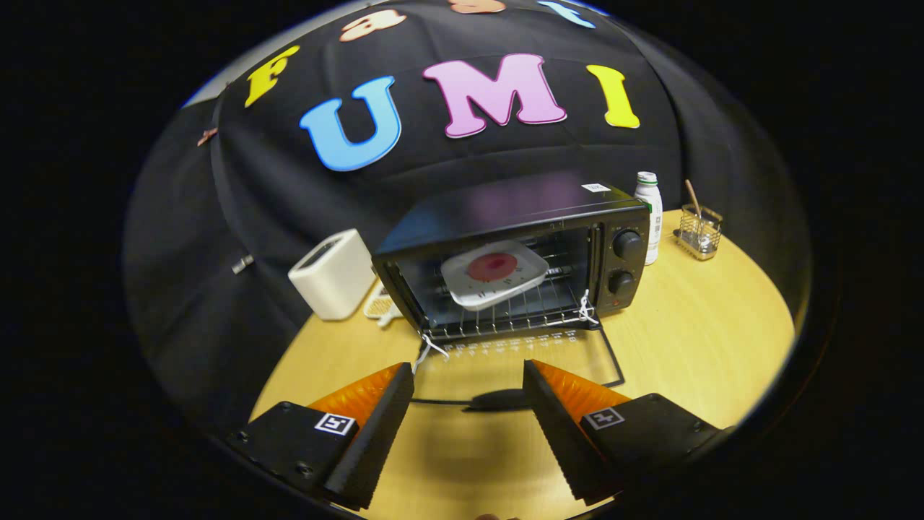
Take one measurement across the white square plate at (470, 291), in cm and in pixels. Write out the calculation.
Physical span ≈ 14.9 cm
Edge pixels: (448, 290), (539, 255)
Span in the image = √((539 - 448)² + (290 - 255)²) = 97 px
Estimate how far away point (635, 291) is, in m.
0.280
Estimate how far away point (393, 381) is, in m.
0.113
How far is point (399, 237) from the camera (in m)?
0.284
